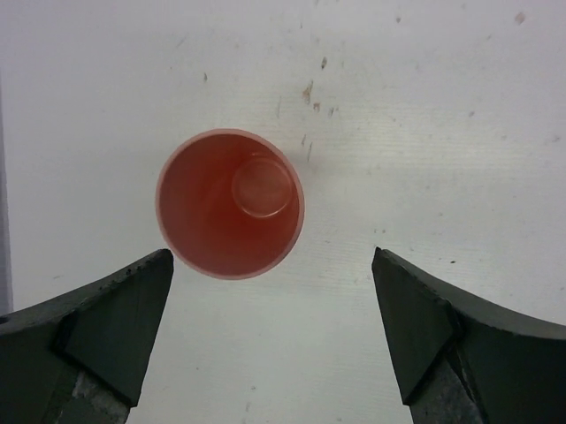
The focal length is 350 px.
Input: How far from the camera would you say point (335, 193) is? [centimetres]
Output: Estimated at 31.6 centimetres.
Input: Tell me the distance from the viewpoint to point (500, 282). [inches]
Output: That's 12.4 inches.
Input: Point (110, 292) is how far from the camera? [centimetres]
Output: 10.9 centimetres or so.
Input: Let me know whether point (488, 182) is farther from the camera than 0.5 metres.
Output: No
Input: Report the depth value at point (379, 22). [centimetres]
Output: Around 28.9 centimetres.
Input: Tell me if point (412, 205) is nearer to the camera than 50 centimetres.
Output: Yes
